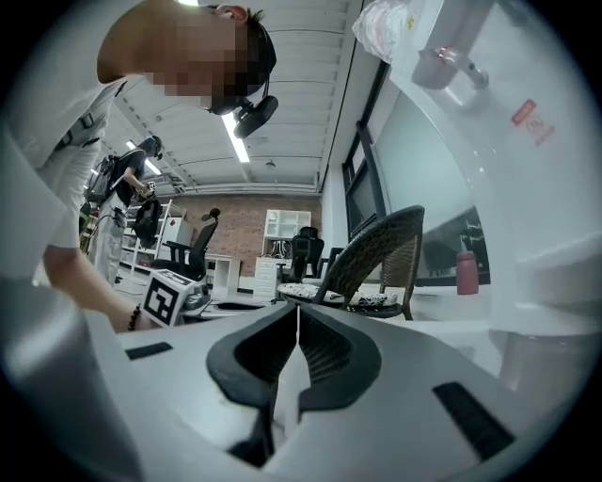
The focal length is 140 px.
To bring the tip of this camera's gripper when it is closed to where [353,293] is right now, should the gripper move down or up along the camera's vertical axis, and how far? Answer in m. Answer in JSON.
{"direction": "down", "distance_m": 0.074}

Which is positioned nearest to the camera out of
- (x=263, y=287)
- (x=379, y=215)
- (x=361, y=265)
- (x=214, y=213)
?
(x=361, y=265)

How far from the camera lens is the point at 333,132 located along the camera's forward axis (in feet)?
6.624

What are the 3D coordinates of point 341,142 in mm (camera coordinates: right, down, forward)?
(699, -1583, 2144)

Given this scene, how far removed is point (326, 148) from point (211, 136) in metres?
2.329

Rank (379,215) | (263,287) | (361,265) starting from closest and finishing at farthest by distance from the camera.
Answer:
(361,265) → (379,215) → (263,287)

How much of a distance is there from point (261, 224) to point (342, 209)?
201.3cm

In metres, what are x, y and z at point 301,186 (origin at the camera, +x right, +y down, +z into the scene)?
(-0.001, -1.148, 3.324)

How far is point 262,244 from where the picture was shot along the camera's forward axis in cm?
306.0

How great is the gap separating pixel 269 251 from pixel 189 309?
296.4 centimetres

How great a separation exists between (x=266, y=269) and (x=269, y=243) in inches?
31.45

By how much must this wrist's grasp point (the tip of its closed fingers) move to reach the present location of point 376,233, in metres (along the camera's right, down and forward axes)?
(0.157, -0.053, 0.155)

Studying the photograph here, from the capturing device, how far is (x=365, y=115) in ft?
5.062

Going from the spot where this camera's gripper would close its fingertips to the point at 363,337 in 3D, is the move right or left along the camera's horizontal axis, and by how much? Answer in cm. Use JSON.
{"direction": "right", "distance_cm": 4.3}

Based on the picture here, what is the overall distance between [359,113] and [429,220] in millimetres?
1828

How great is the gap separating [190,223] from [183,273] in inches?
122.62

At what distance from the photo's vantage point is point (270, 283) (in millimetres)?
2378

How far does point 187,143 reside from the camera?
2228 millimetres

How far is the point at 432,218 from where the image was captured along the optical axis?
0.737 meters

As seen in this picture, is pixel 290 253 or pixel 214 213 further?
pixel 290 253

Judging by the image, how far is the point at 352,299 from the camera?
0.944 ft

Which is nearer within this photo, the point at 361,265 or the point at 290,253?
the point at 361,265

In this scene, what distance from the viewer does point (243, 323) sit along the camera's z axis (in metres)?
0.075

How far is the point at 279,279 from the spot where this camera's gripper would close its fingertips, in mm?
2117

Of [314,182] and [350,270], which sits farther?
[314,182]

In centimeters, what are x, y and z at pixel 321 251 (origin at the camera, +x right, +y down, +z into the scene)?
(28.8, 25.8, 203.2)

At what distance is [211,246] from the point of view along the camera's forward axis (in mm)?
3210
